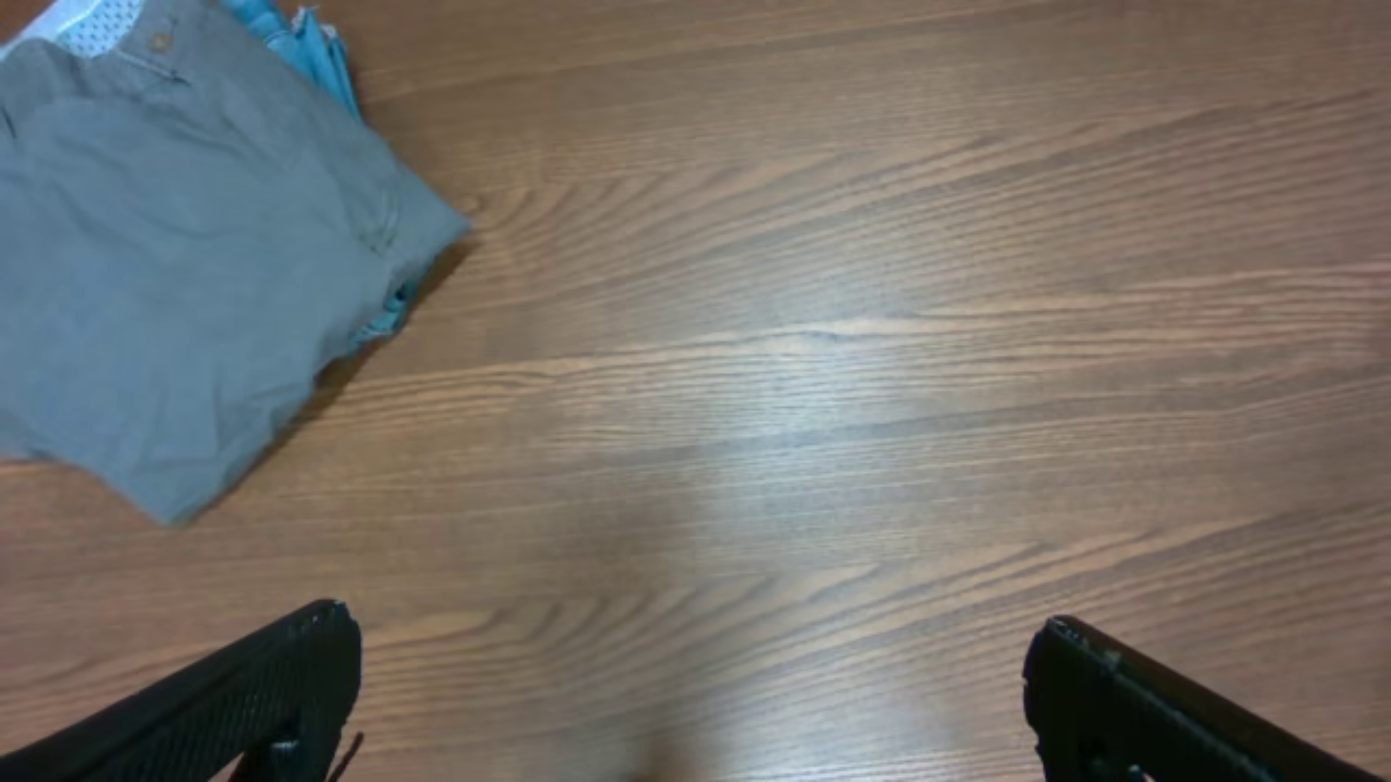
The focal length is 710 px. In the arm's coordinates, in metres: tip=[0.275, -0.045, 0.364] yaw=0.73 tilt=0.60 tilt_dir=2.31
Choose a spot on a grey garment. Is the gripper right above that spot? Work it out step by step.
Grey garment: pixel (220, 220)
Going straight down, the gripper lands at: (694, 525)
Error right in the image ≈ -0.277 m
Error up in the image ≈ 0.172 m
Image right, in the arm's axes = (cos(yaw), sin(yaw)) = (cos(0.73), sin(0.73)) = (0.745, 0.667)
Image up, in the arm's axes = (-sin(yaw), cos(yaw)) = (-0.667, 0.745)
Move = error right × image right + error up × image up = -0.277 × (0.745, 0.667) + 0.172 × (-0.667, 0.745) = (-0.321, -0.057) m
Goal = tip + move = (0.275, -0.045) + (-0.321, -0.057) = (-0.046, -0.102) m
Distance to move = √((-0.321)² + (-0.057)²) = 0.326 m
Lined up (within 0.02 m)? 0.326 ≥ 0.02, so no
